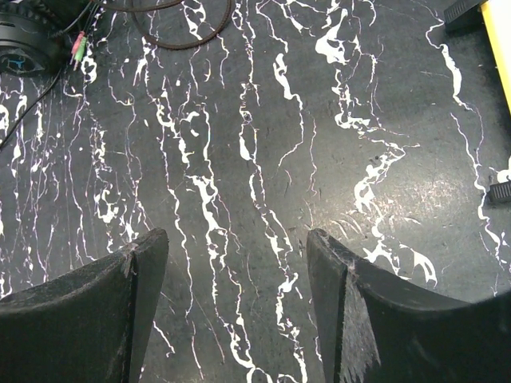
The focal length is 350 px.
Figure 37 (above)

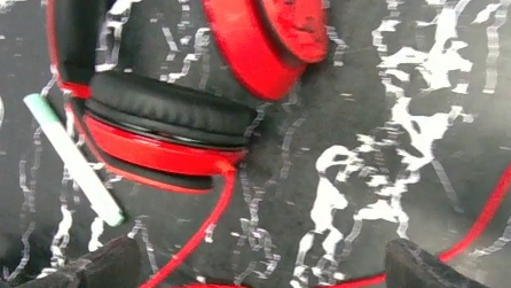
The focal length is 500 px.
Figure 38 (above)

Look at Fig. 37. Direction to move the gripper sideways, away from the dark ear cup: right.
